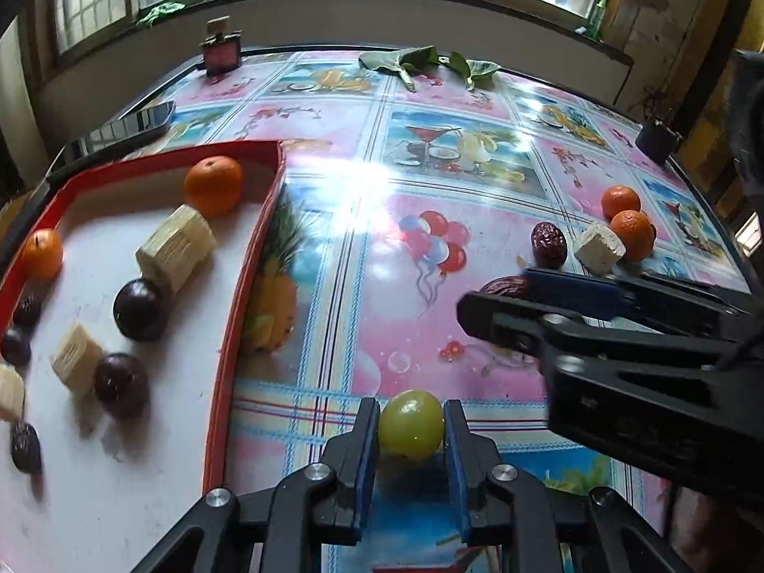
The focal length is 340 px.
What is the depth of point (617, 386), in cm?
5.9
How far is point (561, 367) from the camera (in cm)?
7.0
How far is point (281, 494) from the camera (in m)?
0.069
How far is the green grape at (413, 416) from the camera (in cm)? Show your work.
Actual size ≈ 2.3 cm
Edge pixels: (404, 455), (420, 390)
Size in pixels = √((420 - 404)² + (455 - 390)²) = 67 px
Distance = focal length × actual size / size in pixels = 340 × 2.3 / 67 = 11.7 cm
